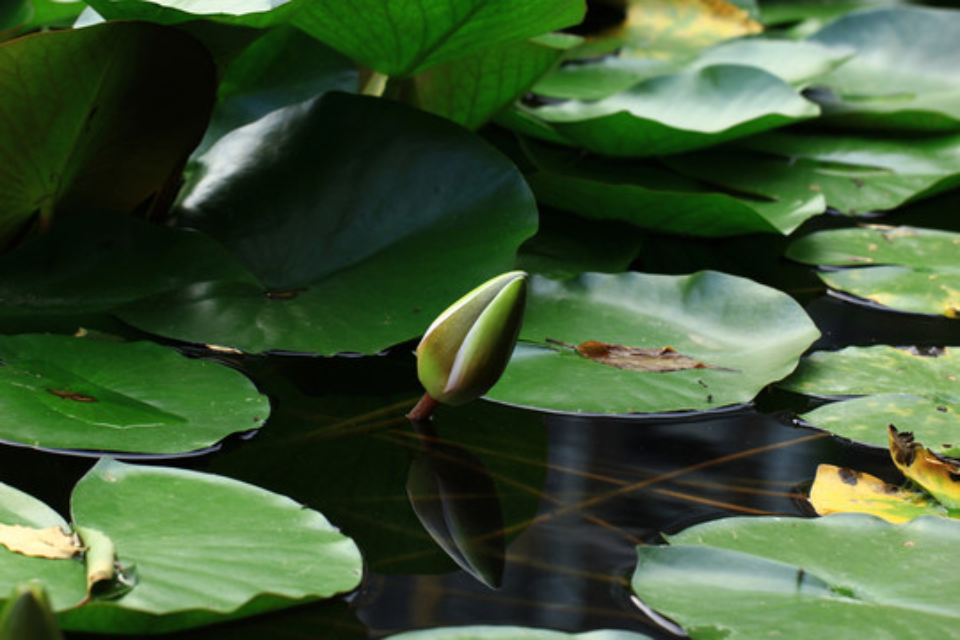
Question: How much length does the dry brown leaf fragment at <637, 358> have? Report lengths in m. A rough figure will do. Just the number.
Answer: 0.08

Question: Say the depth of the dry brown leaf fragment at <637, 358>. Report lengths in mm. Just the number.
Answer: 714

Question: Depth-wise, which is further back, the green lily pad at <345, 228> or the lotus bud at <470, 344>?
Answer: green lily pad

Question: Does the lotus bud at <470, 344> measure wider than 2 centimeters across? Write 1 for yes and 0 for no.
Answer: 1

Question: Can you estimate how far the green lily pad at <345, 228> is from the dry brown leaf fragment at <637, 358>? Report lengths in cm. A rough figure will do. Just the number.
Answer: 16

